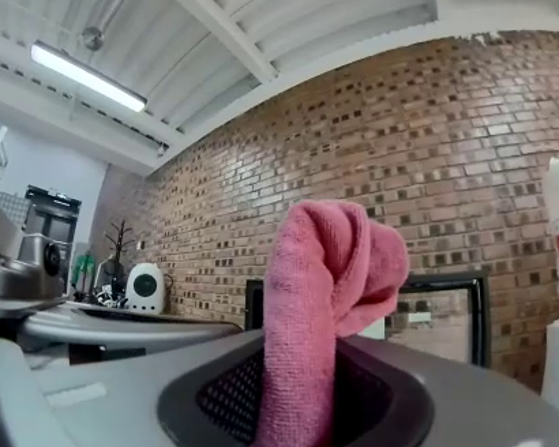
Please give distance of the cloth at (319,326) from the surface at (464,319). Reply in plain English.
The cloth at (319,326) and the surface at (464,319) are 54.0cm apart.
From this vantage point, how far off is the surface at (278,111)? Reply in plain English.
The camera is separated from the surface at (278,111) by 142.7cm.
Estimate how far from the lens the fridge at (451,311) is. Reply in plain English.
The z-distance from the camera to the fridge at (451,311) is 37.3cm.
